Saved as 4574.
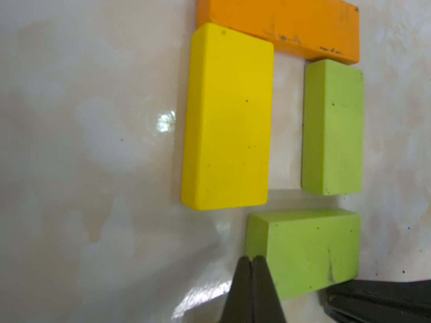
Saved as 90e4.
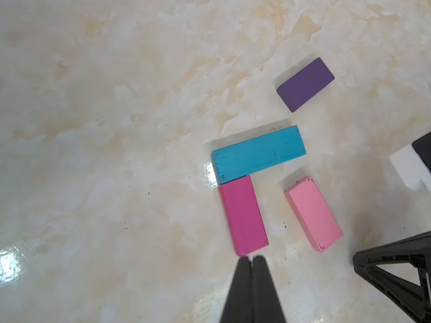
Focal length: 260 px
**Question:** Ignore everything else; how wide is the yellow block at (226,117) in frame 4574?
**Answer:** 32 millimeters

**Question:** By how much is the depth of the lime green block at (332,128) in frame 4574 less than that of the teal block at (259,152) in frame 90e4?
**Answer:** 126 millimeters

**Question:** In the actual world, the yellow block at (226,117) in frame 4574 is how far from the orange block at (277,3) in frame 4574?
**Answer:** 51 millimeters

